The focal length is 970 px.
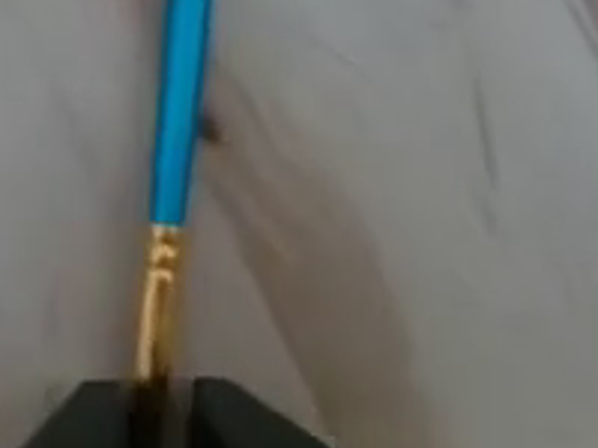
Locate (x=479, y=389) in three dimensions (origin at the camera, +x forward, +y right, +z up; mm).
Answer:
(103, 17, -17)

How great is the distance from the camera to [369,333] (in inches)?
3.94

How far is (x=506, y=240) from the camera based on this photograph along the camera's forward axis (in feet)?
0.336

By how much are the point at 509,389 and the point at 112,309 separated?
4.0 centimetres

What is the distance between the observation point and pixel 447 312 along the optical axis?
0.334 ft

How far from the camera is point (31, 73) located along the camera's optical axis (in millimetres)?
90

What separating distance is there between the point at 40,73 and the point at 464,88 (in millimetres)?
41

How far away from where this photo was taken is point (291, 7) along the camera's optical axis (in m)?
0.096

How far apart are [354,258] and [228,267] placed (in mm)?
12

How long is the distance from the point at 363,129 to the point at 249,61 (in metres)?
0.013

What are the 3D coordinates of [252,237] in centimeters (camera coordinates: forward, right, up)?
(9.7, -0.5, -0.1)

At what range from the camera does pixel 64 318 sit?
0.093 m

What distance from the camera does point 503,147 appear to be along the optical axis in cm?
10.2

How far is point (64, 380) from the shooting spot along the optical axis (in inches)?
3.67

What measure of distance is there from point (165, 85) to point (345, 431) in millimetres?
39

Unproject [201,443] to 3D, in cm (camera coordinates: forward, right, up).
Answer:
(9.5, -1.0, -2.2)

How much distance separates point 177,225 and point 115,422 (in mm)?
20

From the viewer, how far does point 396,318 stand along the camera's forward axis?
0.101 metres
